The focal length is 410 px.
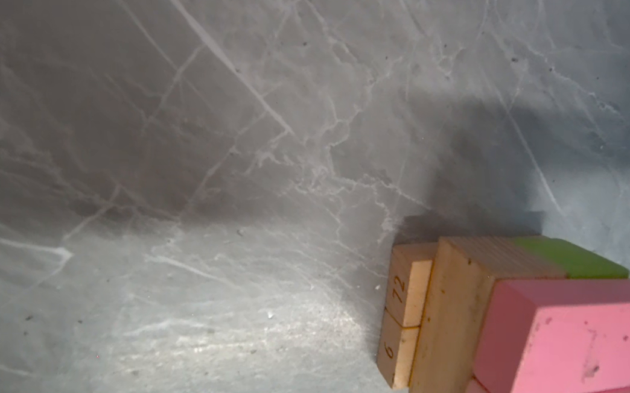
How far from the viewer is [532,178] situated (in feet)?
0.53

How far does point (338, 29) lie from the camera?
0.12 m

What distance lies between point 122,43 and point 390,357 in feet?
0.42

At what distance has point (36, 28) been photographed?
0.338 ft

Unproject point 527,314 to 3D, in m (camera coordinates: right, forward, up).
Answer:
(0.054, 0.098, -0.028)

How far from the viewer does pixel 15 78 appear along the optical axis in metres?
0.10

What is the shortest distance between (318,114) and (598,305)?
3.72 inches

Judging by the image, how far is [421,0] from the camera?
129 mm

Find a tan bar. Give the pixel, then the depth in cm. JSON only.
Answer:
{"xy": [459, 311], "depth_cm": 12.3}

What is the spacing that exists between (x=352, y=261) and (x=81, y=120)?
9.0 cm

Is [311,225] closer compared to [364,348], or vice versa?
[311,225]

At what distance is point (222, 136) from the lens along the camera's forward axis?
12.1 centimetres

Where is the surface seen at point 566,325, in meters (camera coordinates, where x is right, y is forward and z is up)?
(0.066, 0.100, -0.032)

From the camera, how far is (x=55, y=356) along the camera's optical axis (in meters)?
0.12

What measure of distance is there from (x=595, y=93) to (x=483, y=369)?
0.395 feet

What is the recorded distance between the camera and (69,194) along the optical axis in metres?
0.11

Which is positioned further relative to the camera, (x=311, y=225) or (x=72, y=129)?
(x=311, y=225)
